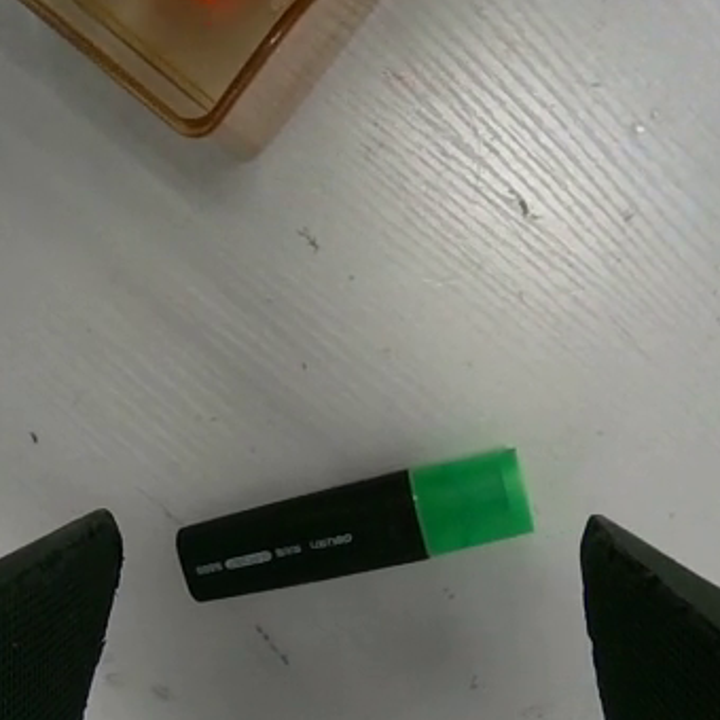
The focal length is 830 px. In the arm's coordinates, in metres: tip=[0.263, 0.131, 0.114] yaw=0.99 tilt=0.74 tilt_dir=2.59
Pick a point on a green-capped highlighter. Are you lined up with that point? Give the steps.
Green-capped highlighter: pixel (354, 528)
Spot straight below the gripper: (370, 445)
Gap right in the picture ≈ -0.004 m
Gap up in the picture ≈ -0.022 m
Picture right, in the arm's axes = (cos(yaw), sin(yaw)) = (cos(0.99), sin(0.99)) = (0.549, 0.836)
Picture up, in the arm's axes = (-sin(yaw), cos(yaw)) = (-0.836, 0.549)
Move = gap right · picture right + gap up · picture up = -0.004 · (0.549, 0.836) + (-0.022) · (-0.836, 0.549) = (0.016, -0.015) m
Goal = tip + move = (0.263, 0.131) + (0.016, -0.015) = (0.279, 0.116) m
Length of the move = √(0.016² + (-0.015)²) = 0.022 m
Lined up (within 0.02 m)? 0.022 ≥ 0.02, so no
